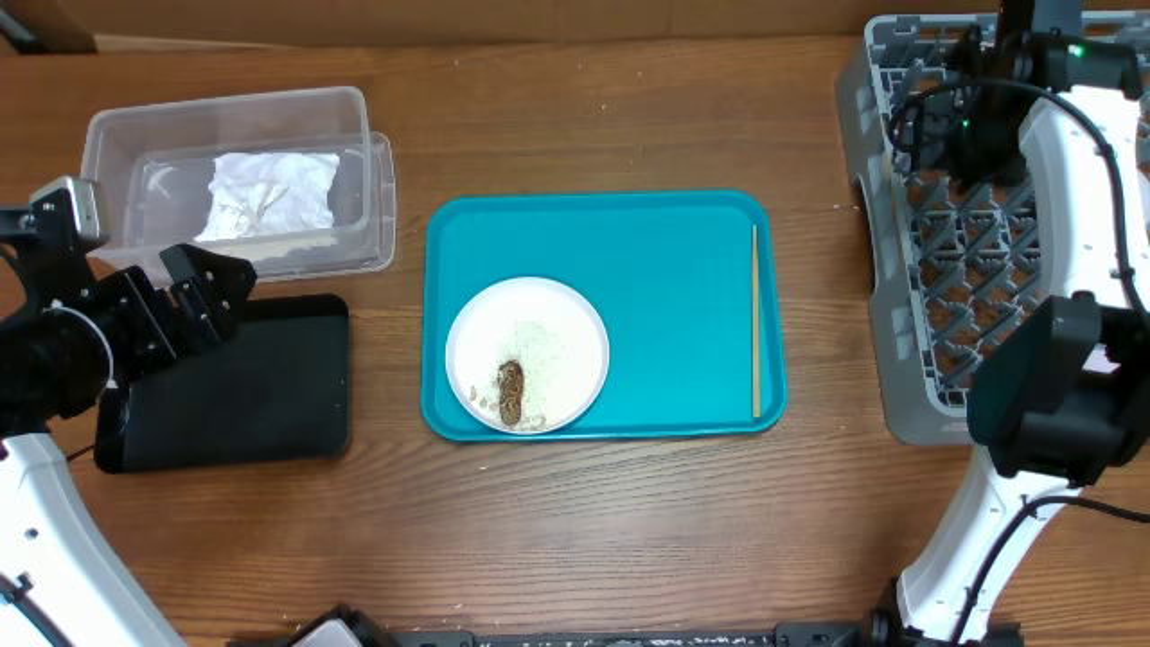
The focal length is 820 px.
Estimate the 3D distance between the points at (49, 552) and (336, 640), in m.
0.33
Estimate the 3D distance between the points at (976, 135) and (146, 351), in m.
0.68
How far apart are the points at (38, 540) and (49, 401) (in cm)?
12.2
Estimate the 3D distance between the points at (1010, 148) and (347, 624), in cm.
68.7
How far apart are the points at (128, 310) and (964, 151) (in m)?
0.68
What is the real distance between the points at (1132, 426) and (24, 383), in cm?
62.8
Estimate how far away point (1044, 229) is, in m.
0.56
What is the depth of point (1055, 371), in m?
0.50
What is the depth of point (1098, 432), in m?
0.52
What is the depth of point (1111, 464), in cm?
53.1
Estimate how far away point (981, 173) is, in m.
0.76
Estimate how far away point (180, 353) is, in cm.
51.0
